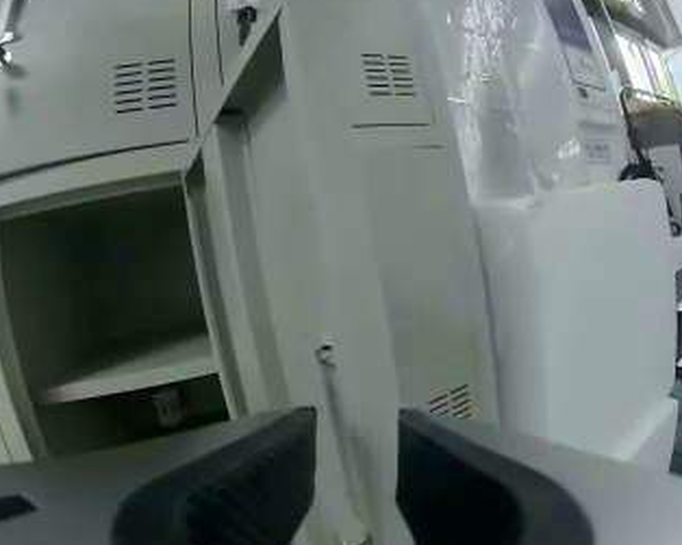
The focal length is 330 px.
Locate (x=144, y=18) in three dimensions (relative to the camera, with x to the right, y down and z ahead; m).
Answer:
(-0.232, -0.290, 0.288)

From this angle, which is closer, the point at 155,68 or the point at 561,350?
the point at 155,68

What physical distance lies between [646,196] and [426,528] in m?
0.742

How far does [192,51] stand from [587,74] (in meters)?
1.767

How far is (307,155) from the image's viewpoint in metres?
0.112

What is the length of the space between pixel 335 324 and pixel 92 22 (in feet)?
1.462

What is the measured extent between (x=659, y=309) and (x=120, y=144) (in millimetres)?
930

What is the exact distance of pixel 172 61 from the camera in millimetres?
302

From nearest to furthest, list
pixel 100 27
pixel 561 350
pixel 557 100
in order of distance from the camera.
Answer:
pixel 100 27, pixel 561 350, pixel 557 100

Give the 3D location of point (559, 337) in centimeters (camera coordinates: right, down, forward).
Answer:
(30.4, 9.5, 40.2)

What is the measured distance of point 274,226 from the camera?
18.4cm

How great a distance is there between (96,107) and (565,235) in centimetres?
60.8

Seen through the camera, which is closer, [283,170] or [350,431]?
[350,431]

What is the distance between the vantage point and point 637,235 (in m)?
0.475

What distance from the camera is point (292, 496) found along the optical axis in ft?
0.313

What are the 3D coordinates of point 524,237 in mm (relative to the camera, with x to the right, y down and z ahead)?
(241, -44, 392)

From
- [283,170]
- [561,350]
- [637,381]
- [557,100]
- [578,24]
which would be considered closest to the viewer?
[283,170]

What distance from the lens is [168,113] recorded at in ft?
1.000

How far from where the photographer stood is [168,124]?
0.306 m

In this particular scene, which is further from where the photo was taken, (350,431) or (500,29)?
(500,29)

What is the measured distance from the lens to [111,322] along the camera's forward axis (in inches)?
24.61

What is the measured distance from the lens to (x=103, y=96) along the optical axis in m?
0.281

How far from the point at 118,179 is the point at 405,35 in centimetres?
40.5
